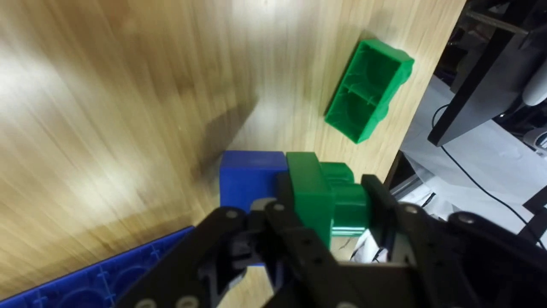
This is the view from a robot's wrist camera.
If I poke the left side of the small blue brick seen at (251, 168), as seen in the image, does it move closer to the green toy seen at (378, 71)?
yes
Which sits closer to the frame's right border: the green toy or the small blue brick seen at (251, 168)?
the green toy
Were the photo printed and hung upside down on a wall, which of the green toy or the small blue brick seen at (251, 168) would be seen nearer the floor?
the green toy
